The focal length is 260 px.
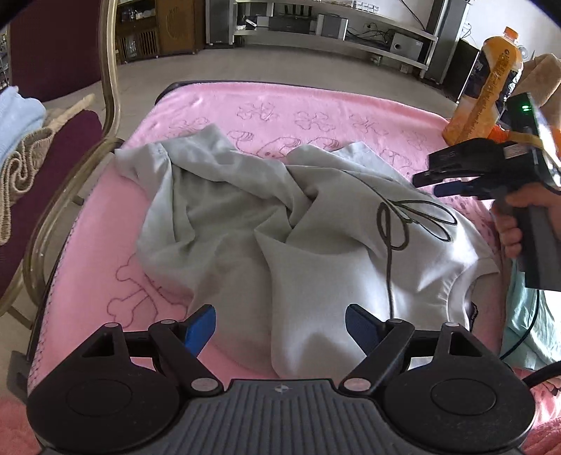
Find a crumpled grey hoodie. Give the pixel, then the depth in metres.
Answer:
[245,224], 0.239 metres

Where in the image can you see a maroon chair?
(52, 147)

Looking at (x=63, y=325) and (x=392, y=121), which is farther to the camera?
(x=392, y=121)

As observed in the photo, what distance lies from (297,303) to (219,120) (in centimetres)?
29.7

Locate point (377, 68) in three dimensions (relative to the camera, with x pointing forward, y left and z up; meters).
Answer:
(1.701, -0.791, 1.504)

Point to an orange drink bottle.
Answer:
(487, 83)

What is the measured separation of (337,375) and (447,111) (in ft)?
6.760

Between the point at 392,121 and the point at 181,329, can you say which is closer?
the point at 181,329

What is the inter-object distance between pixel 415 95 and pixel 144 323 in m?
2.071

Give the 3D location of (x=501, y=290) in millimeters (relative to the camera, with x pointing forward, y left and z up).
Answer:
(218, -249, -48)

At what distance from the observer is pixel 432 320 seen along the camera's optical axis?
0.193m

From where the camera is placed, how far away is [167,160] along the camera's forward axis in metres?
0.274

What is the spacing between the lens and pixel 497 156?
0.524ft

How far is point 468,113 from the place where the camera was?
338 millimetres

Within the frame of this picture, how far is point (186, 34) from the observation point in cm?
139.6

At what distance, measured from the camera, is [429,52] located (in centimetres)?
146.8

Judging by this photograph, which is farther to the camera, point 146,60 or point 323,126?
point 146,60

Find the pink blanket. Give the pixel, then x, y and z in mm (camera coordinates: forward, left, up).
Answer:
(315, 108), at (394, -55, 235)

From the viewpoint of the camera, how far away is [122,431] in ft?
0.125

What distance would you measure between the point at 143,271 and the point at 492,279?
1.184 ft

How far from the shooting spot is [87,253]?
20.7 centimetres
